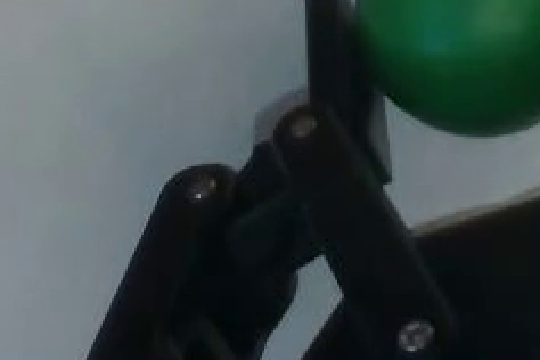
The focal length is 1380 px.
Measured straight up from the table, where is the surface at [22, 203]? roughly 0.000 m
